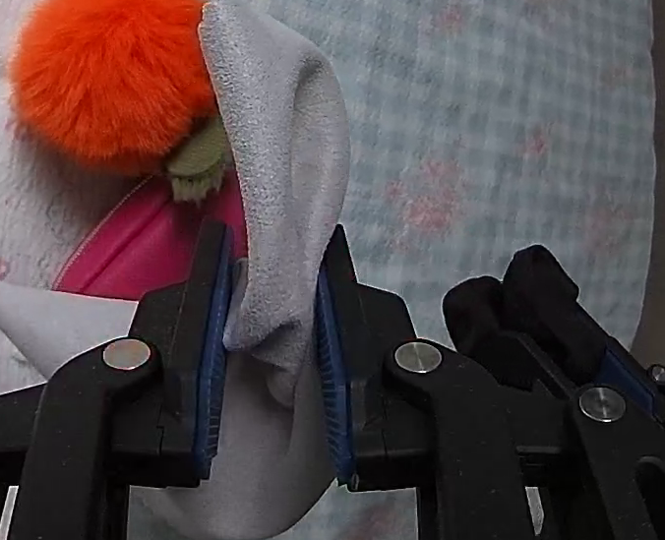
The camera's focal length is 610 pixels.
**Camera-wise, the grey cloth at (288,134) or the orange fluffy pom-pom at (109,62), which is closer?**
The grey cloth is in front.

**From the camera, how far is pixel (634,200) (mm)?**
Roughly 400 mm.

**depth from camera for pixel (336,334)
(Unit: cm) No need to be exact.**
Somewhere near 9 cm.

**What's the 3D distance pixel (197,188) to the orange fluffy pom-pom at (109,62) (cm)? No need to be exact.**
5 cm

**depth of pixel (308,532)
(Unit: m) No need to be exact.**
About 0.30 m.

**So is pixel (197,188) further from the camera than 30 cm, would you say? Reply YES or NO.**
NO.

